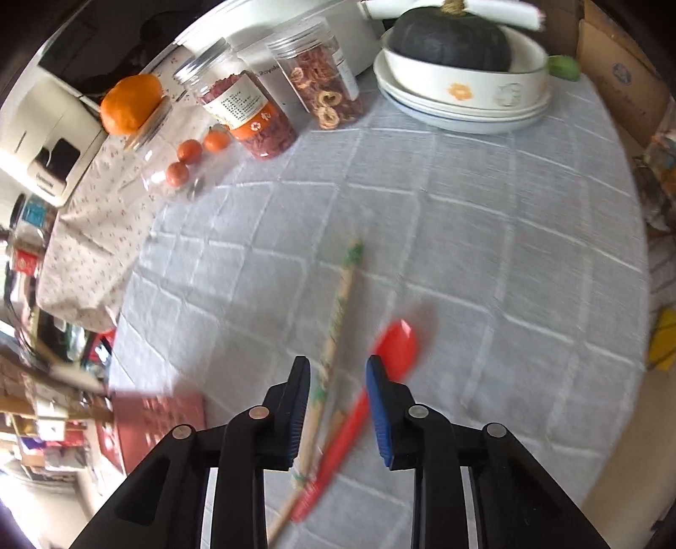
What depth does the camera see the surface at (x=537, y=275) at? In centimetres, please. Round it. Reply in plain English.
The camera sees the surface at (x=537, y=275) at a depth of 14cm.

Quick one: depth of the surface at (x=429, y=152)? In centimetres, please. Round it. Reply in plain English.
Along the camera's viewing axis, the surface at (x=429, y=152) is 19cm out.

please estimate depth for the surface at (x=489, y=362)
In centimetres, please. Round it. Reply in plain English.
The surface at (x=489, y=362) lies at roughly 14cm from the camera.

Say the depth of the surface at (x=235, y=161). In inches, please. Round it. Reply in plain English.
Looking through the camera, the surface at (x=235, y=161) is about 11in away.

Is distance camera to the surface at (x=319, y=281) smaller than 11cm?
no

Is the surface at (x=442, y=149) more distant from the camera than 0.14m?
yes

